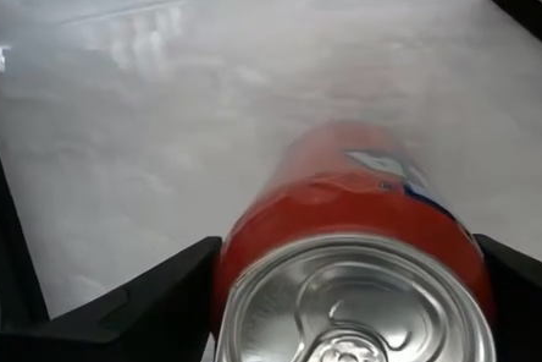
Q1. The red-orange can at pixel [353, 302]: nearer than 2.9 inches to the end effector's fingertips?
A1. Yes.

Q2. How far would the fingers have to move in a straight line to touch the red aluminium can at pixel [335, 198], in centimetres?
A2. 3.6 centimetres.

